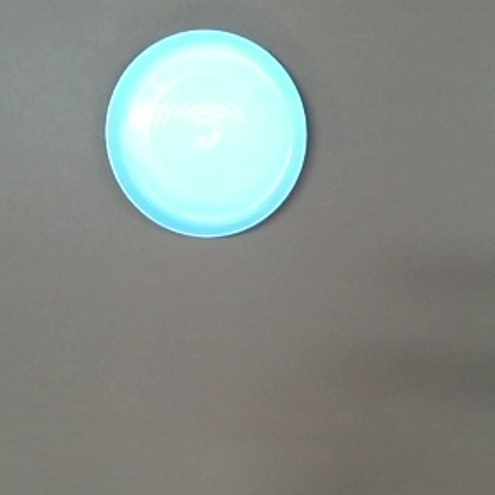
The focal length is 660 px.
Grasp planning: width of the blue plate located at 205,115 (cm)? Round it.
~18 centimetres
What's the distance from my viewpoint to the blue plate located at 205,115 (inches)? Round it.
~24 inches
